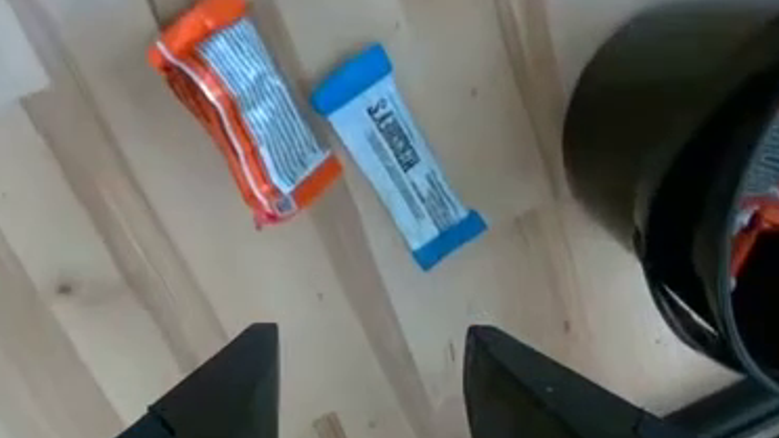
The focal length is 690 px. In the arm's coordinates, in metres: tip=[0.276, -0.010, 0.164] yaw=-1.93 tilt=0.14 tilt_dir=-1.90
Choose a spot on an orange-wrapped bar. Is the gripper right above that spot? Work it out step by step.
Orange-wrapped bar: pixel (248, 101)
Spot straight below the gripper: (293, 149)
Error right in the picture ≈ -0.017 m
Error up in the picture ≈ 0.018 m
Picture right, in the arm's axes = (cos(yaw), sin(yaw)) = (cos(-1.93), sin(-1.93)) = (-0.352, -0.936)
Picture up, in the arm's axes = (-sin(yaw), cos(yaw)) = (0.936, -0.352)
Move = error right × picture right + error up × picture up = -0.017 × (-0.352, -0.936) + 0.018 × (0.936, -0.352) = (0.023, 0.010) m
New position = tip + move = (0.276, -0.010) + (0.023, 0.010) = (0.299, 0.000) m
Length of the move = √(0.023² + 0.010²) = 0.025 m
Lined up (within 0.02 m)? 0.025 ≥ 0.02, so no
